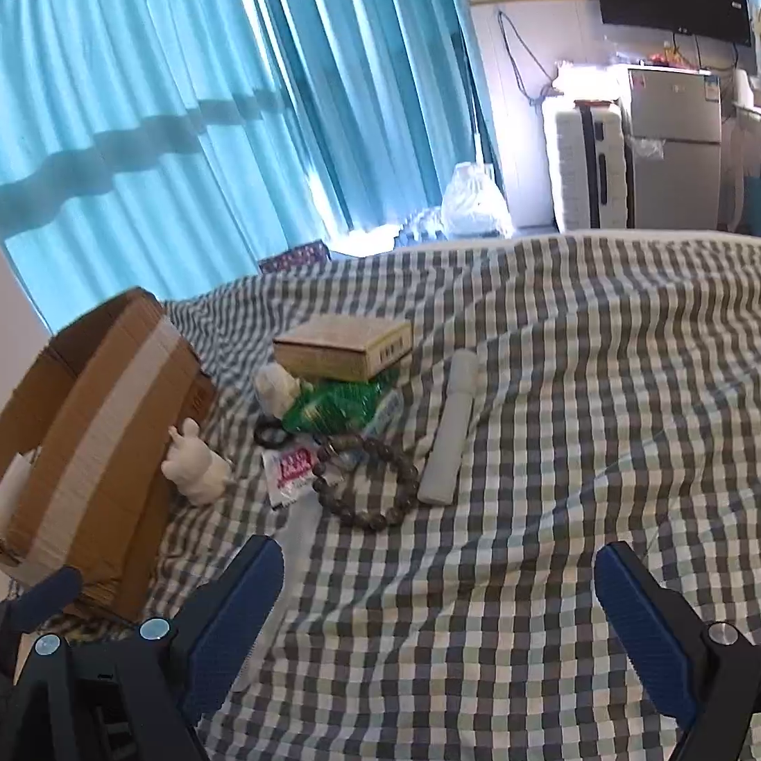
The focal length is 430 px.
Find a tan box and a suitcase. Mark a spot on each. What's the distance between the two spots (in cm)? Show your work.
Tan box: pixel (340, 351), depth ≈ 33.0 cm
Suitcase: pixel (587, 167), depth ≈ 133.6 cm
Gap across the image ≈ 110.5 cm
Depth gap = 133.6 − 33.0 = 100.6 cm
Straight-line distance = √(gap across the image² + depth gap²) = √(110.5² + 100.6²) = 149.4 cm
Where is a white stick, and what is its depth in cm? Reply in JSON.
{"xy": [451, 438], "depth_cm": 30.6}
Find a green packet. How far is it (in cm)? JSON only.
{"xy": [337, 403], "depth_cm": 31.0}
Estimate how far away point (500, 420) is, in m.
0.313
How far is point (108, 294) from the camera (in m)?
0.879
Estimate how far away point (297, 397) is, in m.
0.328
